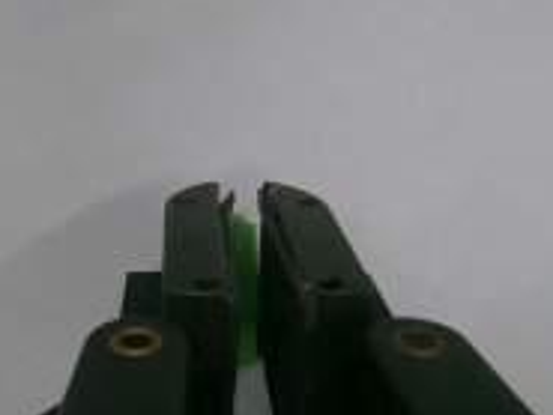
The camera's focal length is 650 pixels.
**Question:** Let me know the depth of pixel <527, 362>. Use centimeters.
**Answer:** 12.1

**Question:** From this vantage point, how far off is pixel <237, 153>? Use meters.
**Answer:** 0.124

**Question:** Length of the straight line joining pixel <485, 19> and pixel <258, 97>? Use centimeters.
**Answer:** 5.4

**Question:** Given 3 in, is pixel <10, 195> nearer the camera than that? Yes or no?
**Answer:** no

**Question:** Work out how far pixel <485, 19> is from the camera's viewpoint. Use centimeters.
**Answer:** 14.6

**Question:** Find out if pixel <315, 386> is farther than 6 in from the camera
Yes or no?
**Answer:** no

